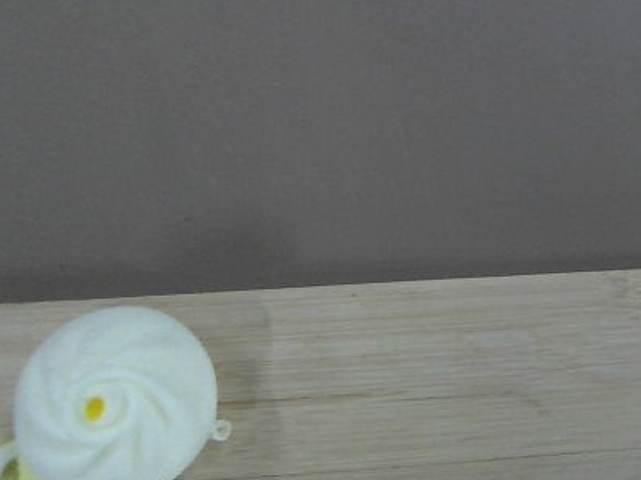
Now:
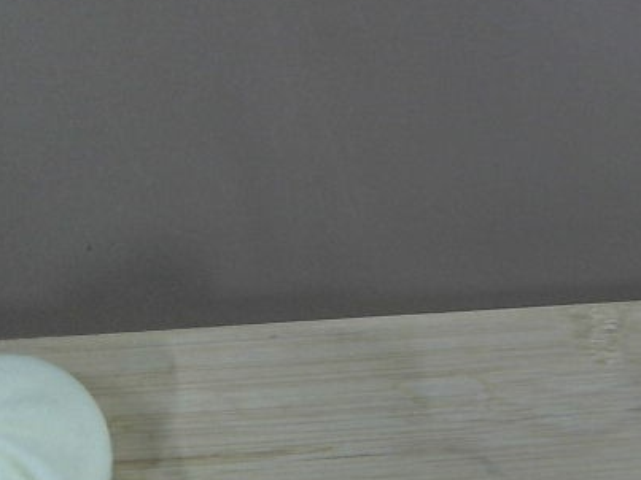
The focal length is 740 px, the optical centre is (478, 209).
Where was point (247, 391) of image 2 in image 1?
[330, 342]
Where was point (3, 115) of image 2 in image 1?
[106, 99]
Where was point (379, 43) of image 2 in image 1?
[438, 40]
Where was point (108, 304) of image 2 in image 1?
[203, 267]
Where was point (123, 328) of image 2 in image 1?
[216, 288]
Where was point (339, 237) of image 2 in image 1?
[404, 210]
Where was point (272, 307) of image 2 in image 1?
[347, 271]
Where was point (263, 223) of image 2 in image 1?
[338, 197]
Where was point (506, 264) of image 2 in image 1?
[550, 235]
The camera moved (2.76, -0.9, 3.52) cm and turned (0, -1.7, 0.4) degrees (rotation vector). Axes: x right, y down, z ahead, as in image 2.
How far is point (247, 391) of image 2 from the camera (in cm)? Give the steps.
Same point in image 1: (330, 342)
Lens distortion: small
Corrected for the turn = (330, 342) rotated by (0, 1.7, -0.4) degrees = (354, 342)
Disparity in x = 354 - 247 = 107 px
Pixels from centre = 354 - 478 = -124 px
Depth = (focal length * move right - pixels from centre * move ahead) / disparity = (740 * 2.76 - (-124) * 3.52) / 107 = (2042.4 - (-436.48)) / 107 = 2478.88 / 107 = 23.2 cm
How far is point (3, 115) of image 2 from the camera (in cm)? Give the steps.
Same point in image 1: (106, 99)
Lens distortion: small
Corrected for the turn = (106, 99) rotated by (0, 1.7, -0.4) degrees = (132, 103)
Disparity in x = 132 - 3 = 129 px
Pixels from centre = 132 - 478 = -346 px
Depth = (focal length * move right - pixels from centre * move ahead) / disparity = (740 * 2.76 - (-346) * 3.52) / 129 = (2042.4 - (-1217.92)) / 129 = 3260.32 / 129 = 25.3 cm
